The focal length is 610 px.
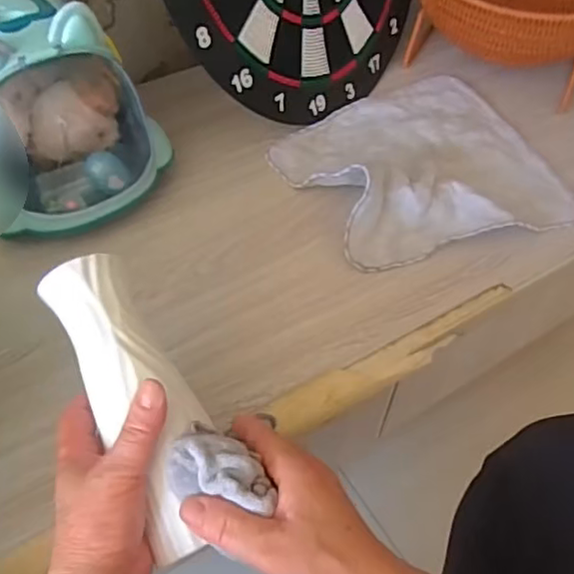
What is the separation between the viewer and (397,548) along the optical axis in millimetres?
773

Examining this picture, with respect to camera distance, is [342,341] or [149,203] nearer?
[342,341]

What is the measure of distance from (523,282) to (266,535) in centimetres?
37.8

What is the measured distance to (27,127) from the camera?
553mm

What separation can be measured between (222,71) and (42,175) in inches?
7.70

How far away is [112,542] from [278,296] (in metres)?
0.28

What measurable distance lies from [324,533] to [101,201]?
38.5 cm

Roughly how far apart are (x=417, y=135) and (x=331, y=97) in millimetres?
110

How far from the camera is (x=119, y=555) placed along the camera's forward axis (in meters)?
0.33

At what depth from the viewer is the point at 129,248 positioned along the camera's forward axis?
1.984ft

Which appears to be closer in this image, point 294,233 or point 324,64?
point 294,233

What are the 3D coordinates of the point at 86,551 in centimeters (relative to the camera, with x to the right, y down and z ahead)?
(-10.7, 14.2, 32.3)

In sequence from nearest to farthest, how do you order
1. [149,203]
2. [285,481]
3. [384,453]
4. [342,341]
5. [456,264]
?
[285,481] < [342,341] < [456,264] < [149,203] < [384,453]

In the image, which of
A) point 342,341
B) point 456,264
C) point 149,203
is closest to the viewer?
point 342,341

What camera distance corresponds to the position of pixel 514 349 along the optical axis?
2.373 ft

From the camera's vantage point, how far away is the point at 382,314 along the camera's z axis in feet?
1.81

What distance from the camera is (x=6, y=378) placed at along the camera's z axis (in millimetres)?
512

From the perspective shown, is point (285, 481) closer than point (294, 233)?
Yes

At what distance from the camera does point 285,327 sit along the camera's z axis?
0.54 metres

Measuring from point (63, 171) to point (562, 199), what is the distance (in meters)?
0.51

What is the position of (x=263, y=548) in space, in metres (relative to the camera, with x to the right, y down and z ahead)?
(-0.013, 0.140, 0.320)

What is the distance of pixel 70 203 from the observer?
0.57m

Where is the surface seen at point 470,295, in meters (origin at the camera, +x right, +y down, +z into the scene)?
(0.175, 0.009, 0.573)
